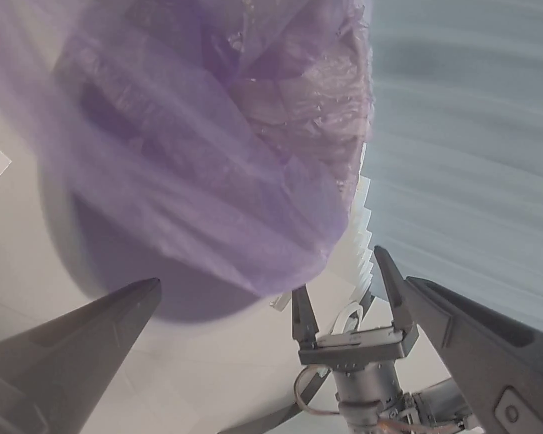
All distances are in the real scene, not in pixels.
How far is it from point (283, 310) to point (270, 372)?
40.7 cm

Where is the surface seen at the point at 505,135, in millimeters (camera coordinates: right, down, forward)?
(544, -158, 445)

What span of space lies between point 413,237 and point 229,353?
822 mm

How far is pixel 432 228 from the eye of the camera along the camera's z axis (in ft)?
2.90

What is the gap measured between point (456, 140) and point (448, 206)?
0.911ft

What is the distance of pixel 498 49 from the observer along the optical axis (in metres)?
0.32

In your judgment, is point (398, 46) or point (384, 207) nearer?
point (398, 46)

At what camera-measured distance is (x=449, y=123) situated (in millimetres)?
520

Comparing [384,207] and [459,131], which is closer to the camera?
[459,131]

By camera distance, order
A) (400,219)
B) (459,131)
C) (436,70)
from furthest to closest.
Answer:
(400,219) > (459,131) > (436,70)

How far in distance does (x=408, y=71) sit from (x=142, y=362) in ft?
2.59

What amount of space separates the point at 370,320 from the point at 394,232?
131.6 centimetres

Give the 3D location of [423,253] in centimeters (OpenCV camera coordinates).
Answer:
(66.8, 18.6, 106.4)

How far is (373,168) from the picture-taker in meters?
0.80

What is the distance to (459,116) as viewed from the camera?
0.50 m

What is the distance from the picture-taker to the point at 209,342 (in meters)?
0.59

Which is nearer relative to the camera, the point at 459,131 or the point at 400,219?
the point at 459,131

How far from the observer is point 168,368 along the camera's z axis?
51.5cm

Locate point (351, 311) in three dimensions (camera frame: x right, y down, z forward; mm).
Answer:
(563, 688, 1809)

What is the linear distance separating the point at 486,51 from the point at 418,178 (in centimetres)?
42.4

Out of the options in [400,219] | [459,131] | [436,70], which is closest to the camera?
[436,70]

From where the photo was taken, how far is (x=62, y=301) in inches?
11.26

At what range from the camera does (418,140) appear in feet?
1.92
